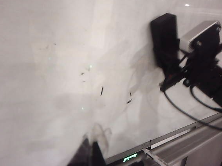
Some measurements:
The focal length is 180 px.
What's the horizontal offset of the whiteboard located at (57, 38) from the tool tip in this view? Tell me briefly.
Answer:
Approximately 2.7 inches to the left.
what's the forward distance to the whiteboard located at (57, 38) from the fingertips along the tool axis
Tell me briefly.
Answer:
Approximately 7.7 inches.
